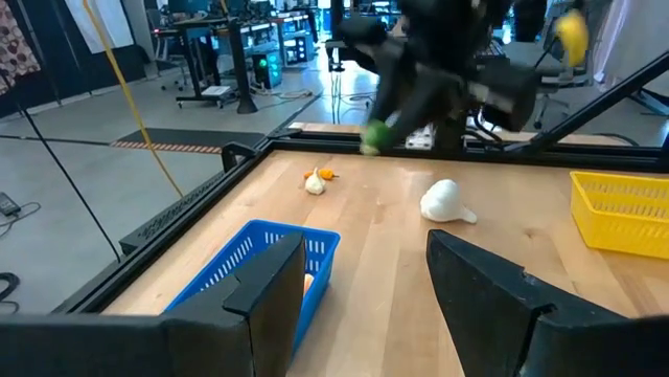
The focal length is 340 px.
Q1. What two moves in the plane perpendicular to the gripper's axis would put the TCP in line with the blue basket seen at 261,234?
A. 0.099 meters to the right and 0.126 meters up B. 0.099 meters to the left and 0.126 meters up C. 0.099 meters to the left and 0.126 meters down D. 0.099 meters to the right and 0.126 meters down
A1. C

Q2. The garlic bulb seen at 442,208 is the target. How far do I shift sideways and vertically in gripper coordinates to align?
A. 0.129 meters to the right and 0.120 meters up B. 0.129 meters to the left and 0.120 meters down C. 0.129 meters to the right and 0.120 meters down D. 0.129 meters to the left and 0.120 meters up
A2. C

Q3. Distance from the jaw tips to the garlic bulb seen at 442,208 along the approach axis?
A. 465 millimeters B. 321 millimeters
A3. B

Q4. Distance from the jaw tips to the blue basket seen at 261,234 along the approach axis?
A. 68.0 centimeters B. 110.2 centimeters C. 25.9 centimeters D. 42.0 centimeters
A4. C

